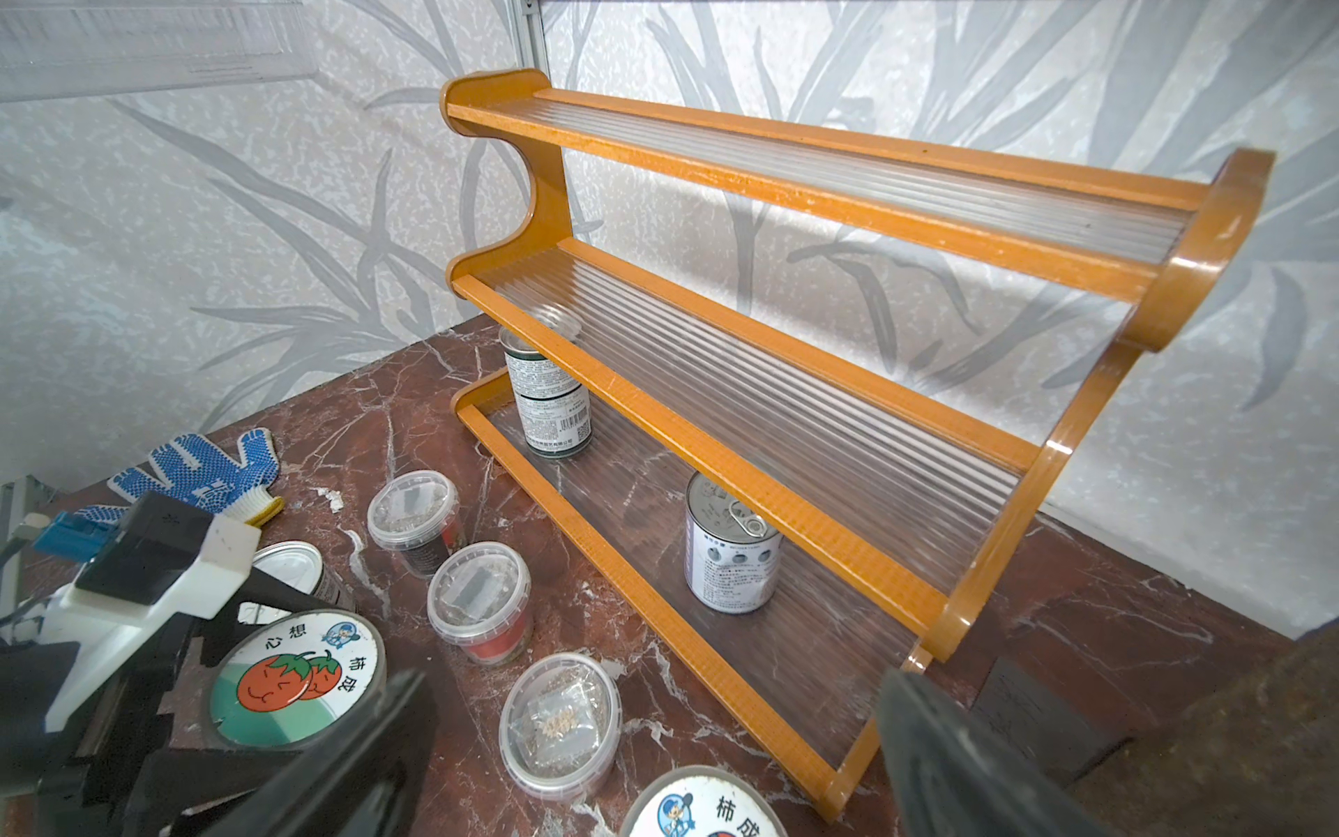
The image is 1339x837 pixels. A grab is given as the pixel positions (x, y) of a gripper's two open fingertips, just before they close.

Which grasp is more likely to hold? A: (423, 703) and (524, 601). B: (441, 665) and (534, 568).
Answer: B

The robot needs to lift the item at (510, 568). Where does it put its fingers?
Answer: [[429, 650], [543, 573]]

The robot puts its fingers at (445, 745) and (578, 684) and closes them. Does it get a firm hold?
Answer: No

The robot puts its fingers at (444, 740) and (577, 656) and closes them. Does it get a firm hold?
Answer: No

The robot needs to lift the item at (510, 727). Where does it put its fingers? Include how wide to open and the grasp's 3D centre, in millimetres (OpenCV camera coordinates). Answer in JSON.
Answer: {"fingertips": [[499, 791], [630, 691]], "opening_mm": 90, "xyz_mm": [-53, 184, 292]}

